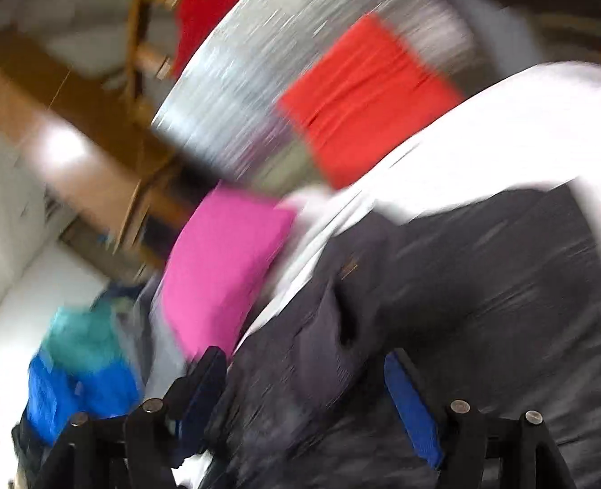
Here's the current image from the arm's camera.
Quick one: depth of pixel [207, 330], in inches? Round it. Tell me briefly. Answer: Approximately 20 inches.
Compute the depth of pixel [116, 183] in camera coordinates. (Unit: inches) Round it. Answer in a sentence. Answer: That's 33 inches.
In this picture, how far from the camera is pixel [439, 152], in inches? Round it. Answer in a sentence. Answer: It's about 16 inches away.
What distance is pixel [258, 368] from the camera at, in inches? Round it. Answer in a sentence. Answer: It's 15 inches away.
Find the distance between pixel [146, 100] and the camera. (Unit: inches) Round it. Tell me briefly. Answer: 36 inches.
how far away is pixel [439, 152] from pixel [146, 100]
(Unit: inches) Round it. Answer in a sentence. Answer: I'd say 44 inches.
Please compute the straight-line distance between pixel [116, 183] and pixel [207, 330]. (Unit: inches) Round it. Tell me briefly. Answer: ~29 inches
